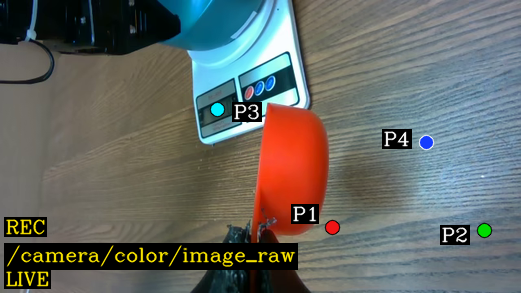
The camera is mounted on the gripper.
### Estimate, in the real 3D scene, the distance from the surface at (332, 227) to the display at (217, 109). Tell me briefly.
The estimated distance from the display at (217, 109) to the surface at (332, 227) is 18.3cm.

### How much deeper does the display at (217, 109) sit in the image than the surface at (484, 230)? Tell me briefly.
Behind the surface at (484, 230), at a greater camera distance, sits the display at (217, 109), by 14.6cm.

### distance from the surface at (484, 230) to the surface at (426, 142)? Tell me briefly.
Between the surface at (484, 230) and the surface at (426, 142), the distance is 6.7cm.

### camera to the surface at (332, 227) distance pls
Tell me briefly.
From the viewpoint of this photo, the surface at (332, 227) is 23.3cm away.

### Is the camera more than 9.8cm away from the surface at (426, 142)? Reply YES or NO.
YES.

